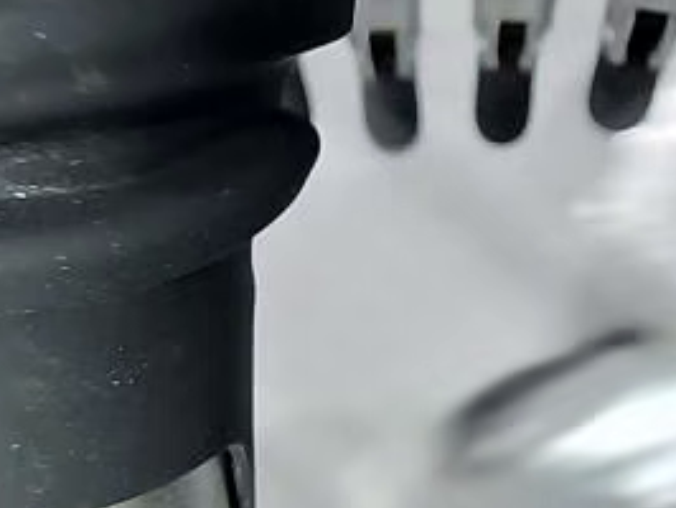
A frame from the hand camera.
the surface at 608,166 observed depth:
53.3 centimetres
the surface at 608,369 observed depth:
53.0 centimetres
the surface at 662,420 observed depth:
52.2 centimetres
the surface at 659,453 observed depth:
52.2 centimetres
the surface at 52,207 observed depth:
6.1 centimetres
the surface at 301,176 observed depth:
7.4 centimetres
